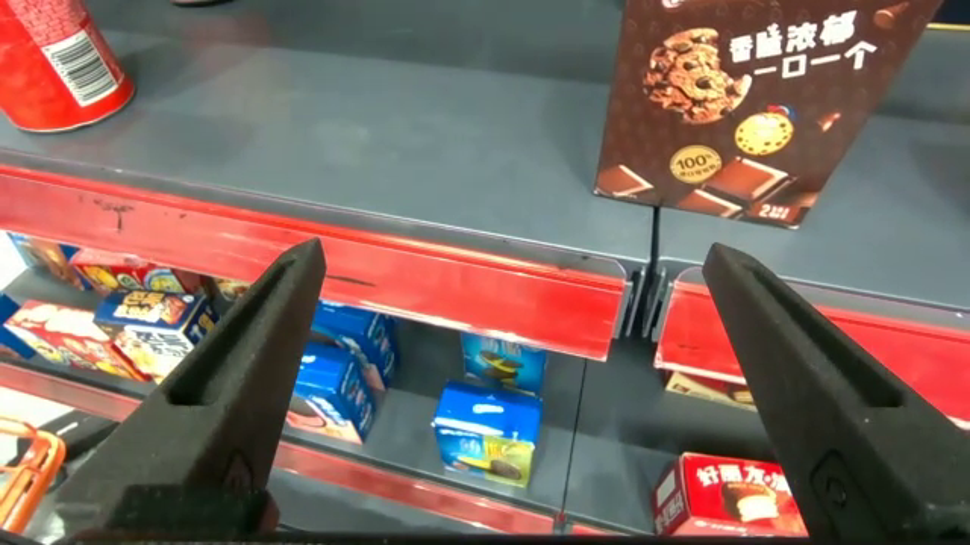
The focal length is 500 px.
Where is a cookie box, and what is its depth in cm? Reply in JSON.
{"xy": [487, 418], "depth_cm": 47.7}
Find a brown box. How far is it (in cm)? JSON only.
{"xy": [752, 80], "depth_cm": 17.2}
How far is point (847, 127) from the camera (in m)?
0.17
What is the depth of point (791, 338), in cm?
9.0
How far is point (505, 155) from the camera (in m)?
0.26
